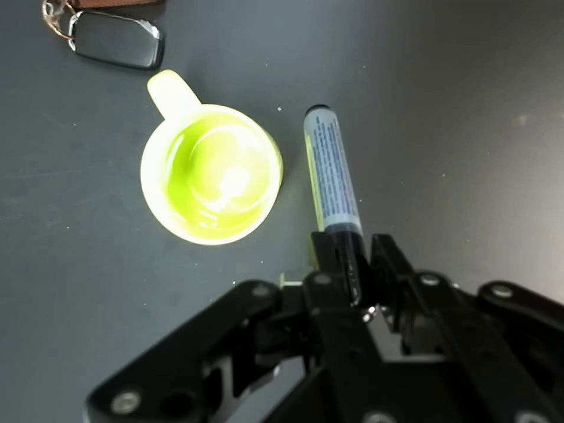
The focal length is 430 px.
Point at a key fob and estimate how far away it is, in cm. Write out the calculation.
Location: (118, 40)
Edges: (68, 31), (163, 48)
Size in the image = √((163 - 68)² + (48 - 31)²) = 97 px
Actual size ≈ 7.5 cm
Depth = focal length × actual size / size in the image = 430 × 7.5 / 97 = 33.2 cm
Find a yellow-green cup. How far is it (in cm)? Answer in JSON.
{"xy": [212, 157], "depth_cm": 35.5}
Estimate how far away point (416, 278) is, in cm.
13.0
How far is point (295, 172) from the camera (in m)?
0.359
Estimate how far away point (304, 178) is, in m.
0.359
